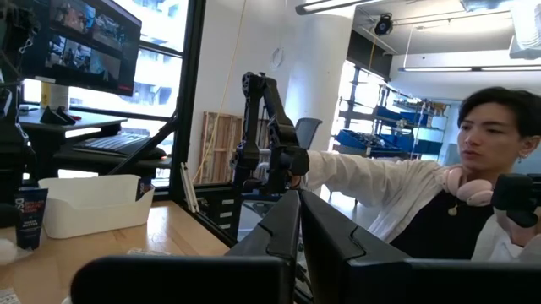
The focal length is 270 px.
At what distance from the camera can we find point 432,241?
1.959 feet

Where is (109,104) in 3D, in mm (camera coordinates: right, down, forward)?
(-1728, -534, 2869)

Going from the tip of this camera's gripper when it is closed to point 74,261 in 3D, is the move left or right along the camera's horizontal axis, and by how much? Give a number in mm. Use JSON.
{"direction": "left", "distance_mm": 337}

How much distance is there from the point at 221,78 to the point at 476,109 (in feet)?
10.18

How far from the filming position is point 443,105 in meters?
4.13

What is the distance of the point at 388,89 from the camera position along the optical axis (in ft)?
14.09

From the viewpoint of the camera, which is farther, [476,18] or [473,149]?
[476,18]

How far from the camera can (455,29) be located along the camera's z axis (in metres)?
3.75

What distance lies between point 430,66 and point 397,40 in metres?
0.63

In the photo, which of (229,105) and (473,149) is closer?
(473,149)

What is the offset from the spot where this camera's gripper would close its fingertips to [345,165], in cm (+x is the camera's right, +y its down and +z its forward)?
(16.7, 0.8, 56.3)

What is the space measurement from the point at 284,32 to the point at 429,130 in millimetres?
2688

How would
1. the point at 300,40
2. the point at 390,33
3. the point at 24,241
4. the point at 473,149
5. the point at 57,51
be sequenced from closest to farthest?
the point at 24,241 → the point at 473,149 → the point at 57,51 → the point at 300,40 → the point at 390,33

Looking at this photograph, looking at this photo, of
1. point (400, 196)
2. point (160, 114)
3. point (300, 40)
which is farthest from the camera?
point (160, 114)

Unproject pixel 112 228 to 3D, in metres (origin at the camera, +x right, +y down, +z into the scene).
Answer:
(-0.331, 0.152, 0.558)

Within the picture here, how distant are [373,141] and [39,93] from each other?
3.51m

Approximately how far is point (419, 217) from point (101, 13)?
125.8cm

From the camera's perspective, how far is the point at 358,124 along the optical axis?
389.5 centimetres

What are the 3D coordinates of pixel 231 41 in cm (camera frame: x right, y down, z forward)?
(-49.6, -134.2, 323.5)

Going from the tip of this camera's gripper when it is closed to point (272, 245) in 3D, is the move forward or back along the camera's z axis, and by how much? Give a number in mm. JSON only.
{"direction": "back", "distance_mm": 46}

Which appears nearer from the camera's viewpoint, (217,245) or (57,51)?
(217,245)

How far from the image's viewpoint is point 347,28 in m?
2.93

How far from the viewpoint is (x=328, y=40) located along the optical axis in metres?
2.92

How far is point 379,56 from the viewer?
4289mm

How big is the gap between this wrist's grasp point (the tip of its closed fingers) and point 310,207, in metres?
0.02

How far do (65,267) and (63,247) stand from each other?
0.07 meters

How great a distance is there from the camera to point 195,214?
27.85 inches
